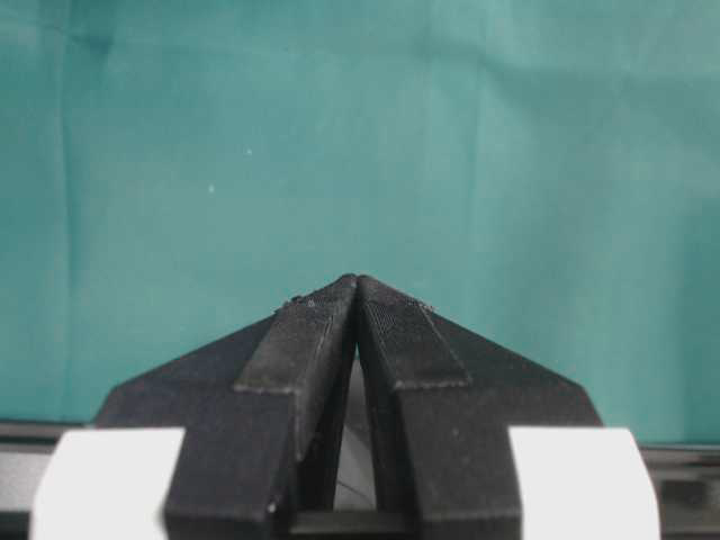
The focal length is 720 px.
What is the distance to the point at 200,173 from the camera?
0.420 metres

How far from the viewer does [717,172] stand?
437mm

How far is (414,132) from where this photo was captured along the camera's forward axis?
1.388 feet

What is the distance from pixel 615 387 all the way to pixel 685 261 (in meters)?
0.090

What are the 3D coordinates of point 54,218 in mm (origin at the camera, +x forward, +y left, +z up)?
(419, 172, 28)

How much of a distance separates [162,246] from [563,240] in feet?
0.793

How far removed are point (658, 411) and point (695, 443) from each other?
3.4 centimetres

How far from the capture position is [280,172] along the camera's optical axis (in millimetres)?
423

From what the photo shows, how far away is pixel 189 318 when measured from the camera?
16.98 inches

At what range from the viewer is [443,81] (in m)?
0.420

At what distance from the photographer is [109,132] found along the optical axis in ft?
1.360

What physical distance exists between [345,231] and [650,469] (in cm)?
24.6

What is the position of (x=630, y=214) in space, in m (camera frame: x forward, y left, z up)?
(0.437, -0.173, 0.032)

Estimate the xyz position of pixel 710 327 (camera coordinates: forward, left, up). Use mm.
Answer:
(449, -229, -39)

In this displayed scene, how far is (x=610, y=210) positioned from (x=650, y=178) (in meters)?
0.031

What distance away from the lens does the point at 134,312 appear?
1.407 feet

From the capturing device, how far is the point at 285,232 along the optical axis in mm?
428

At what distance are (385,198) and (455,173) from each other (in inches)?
1.74
